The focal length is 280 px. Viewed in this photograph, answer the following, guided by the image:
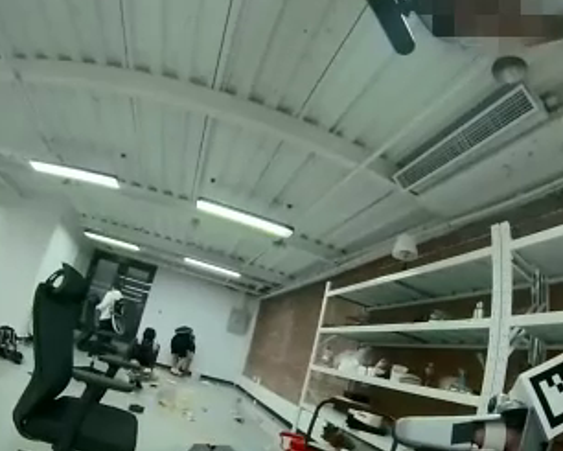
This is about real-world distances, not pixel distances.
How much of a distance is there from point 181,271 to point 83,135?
3.552 meters

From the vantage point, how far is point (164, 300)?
5336 mm

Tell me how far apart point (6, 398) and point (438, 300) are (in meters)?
4.010

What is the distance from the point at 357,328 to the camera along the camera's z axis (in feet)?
8.060

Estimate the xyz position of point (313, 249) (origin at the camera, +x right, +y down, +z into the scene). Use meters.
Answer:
(0.518, 0.371, 4.590)

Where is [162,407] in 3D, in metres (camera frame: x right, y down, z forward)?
(-1.399, 2.219, 2.693)

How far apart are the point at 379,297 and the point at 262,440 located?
216.8cm

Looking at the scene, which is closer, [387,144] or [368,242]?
[387,144]

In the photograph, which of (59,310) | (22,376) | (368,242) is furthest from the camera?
(368,242)

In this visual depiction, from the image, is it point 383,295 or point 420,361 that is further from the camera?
point 383,295

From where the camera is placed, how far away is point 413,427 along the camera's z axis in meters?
0.205

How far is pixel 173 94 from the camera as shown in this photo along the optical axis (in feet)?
7.035

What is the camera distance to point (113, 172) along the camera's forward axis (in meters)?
3.572

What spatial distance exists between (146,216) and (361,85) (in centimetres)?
410.8

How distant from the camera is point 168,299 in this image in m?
5.377

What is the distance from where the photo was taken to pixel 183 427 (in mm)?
2236

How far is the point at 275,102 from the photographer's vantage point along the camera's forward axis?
237.6 centimetres

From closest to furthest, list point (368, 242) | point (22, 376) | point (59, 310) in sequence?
point (59, 310) < point (22, 376) < point (368, 242)

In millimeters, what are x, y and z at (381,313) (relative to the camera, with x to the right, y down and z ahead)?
(1208, 971, 3201)

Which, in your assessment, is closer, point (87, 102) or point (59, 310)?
point (59, 310)

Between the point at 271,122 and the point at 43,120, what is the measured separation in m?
2.656

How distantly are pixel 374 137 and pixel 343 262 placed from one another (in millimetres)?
2425

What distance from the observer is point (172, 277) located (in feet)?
18.231
